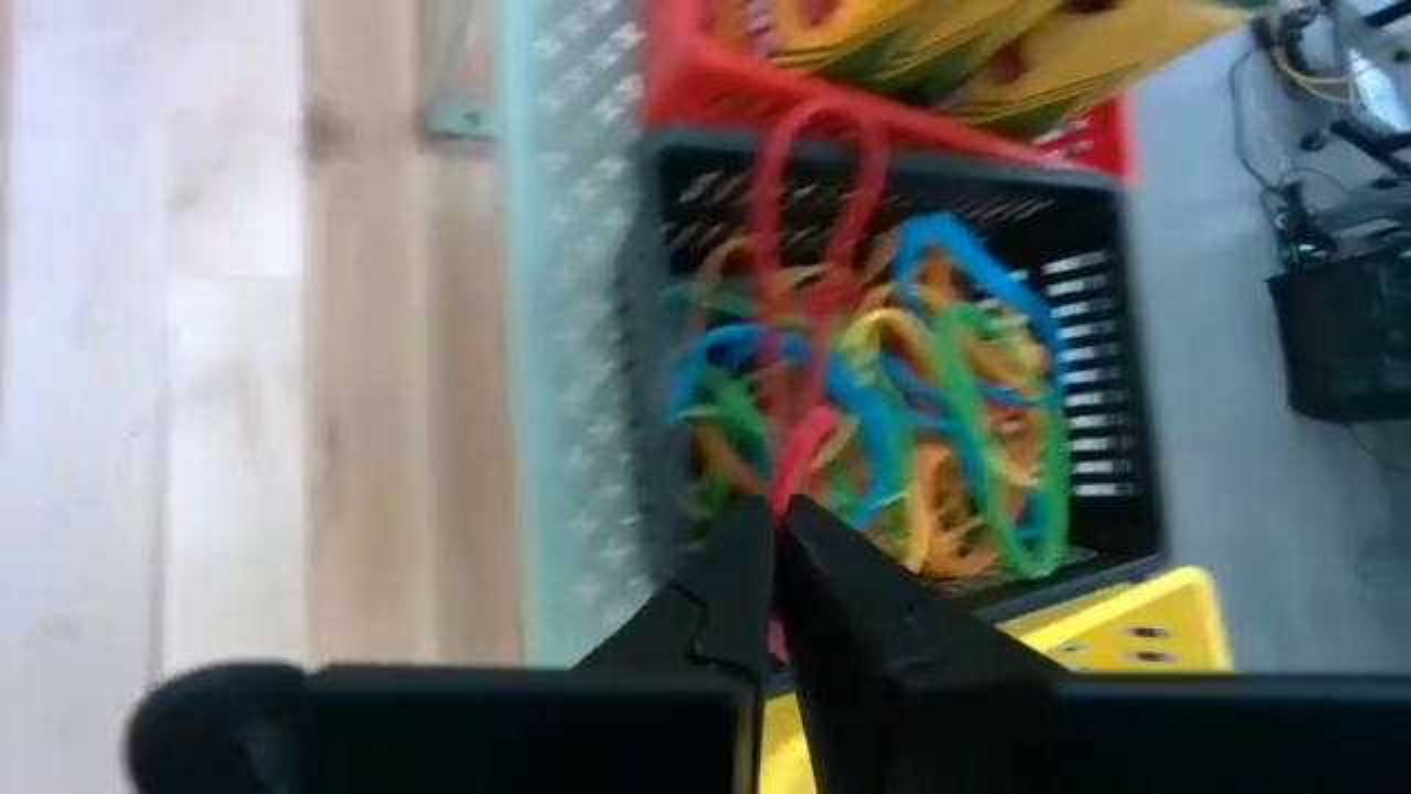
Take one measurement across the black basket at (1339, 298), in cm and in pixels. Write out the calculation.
Actual span ≈ 54.0 cm
Opposite edges: (1338, 262), (1349, 423)
Apparent span = √((1349 - 1338)² + (423 - 262)²) = 161 px
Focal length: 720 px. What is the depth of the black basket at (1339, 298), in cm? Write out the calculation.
Depth = focal length · actual span / apparent span = 720 · 54.0 / 161 = 241.5 cm
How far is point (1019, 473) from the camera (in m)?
0.20
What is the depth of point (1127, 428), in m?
0.22
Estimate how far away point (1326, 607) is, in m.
2.27
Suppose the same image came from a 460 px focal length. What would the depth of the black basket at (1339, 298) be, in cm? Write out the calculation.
Depth = focal length · actual span / apparent span = 460 · 54.0 / 161 = 154.3 cm
